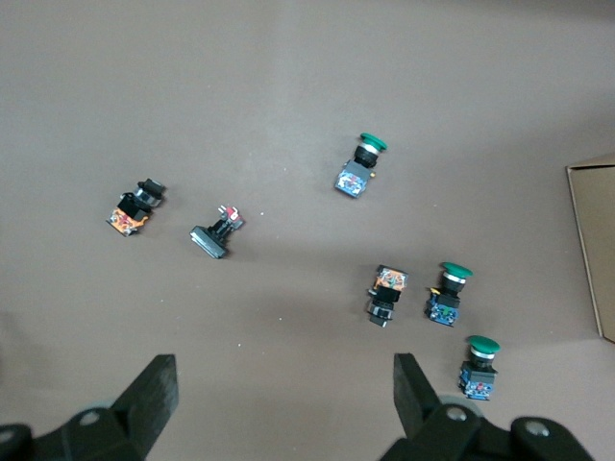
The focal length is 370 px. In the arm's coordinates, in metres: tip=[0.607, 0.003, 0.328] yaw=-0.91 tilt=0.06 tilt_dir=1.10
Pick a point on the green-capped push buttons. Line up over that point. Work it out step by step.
Green-capped push buttons: pixel (450, 287)
Spot straight below the gripper: (305, 260)
Error right in the image ~ 0.189 m
Error up in the image ~ -0.035 m
Image right, in the arm's axes = (cos(yaw), sin(yaw)) = (cos(-0.91), sin(-0.91)) = (0.614, -0.790)
Image up, in the arm's axes = (-sin(yaw), cos(yaw)) = (0.790, 0.614)
Move = error right * image right + error up * image up = 0.189 * (0.614, -0.790) + (-0.035) * (0.790, 0.614) = (0.088, -0.171) m
Target = tip + move = (0.607, 0.003) + (0.088, -0.171) = (0.695, -0.168) m
Length of the move = sqrt(0.088**2 + (-0.171)**2) = 0.192 m
Lined up already (within 0.02 m)? 0.192 >= 0.02, so no
